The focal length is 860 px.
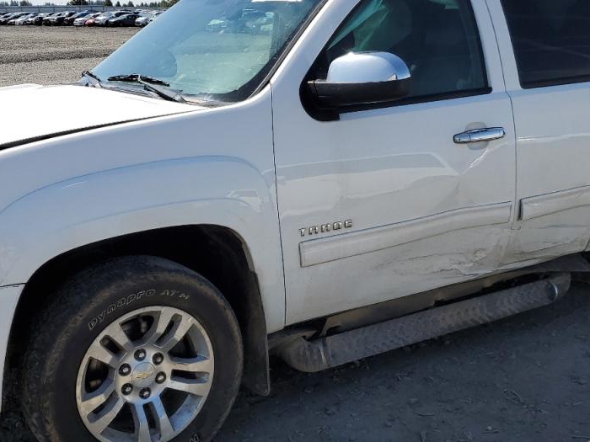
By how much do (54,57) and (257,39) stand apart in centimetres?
2798

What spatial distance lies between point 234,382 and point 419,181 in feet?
3.96

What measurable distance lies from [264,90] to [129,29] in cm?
5828

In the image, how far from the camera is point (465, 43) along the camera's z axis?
416 centimetres

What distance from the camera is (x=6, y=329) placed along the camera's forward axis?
300 cm

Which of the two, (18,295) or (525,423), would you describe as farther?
(525,423)

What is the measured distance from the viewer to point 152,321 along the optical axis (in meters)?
3.37

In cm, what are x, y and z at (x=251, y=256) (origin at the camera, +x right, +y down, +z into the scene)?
(-18, 14, 351)

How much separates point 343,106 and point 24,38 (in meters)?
48.5

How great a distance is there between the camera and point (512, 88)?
4.21m

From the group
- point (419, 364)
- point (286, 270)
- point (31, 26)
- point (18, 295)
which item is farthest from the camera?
point (31, 26)

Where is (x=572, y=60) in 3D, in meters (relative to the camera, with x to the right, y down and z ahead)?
(1.44, -0.84, 4.52)

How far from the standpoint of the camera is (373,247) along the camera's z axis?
3813 mm

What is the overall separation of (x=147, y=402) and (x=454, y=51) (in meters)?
2.15

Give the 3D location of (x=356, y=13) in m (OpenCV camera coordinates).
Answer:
(0.27, -0.92, 3.83)

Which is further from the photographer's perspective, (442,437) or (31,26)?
(31,26)

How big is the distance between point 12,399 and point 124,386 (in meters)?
0.52

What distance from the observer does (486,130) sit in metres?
4.06

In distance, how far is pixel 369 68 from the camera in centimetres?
344

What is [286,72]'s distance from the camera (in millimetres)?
3600

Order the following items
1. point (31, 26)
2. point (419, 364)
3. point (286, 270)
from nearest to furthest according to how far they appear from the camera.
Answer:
point (286, 270) → point (419, 364) → point (31, 26)

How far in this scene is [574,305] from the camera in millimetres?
5276

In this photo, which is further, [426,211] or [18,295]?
[426,211]
